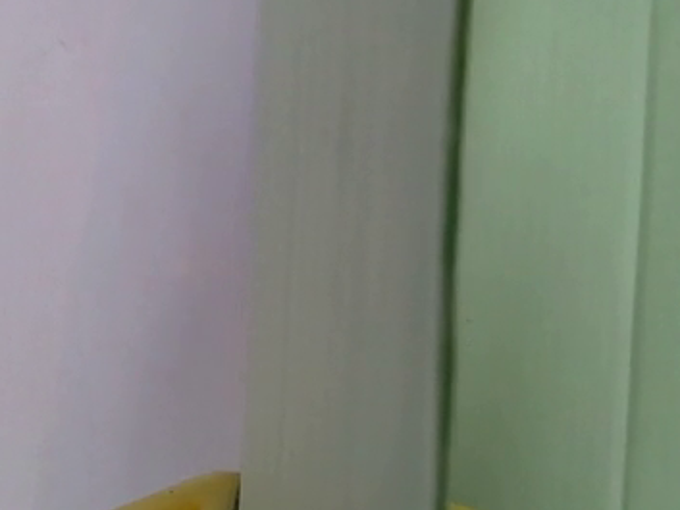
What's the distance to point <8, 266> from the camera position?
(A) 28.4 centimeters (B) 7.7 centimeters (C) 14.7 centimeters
A
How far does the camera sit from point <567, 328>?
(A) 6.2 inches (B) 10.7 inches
A
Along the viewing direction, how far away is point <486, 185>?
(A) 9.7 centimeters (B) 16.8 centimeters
B
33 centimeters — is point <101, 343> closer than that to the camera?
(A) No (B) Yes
B
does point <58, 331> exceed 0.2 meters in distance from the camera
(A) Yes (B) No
A
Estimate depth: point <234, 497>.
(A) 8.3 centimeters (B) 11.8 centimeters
A
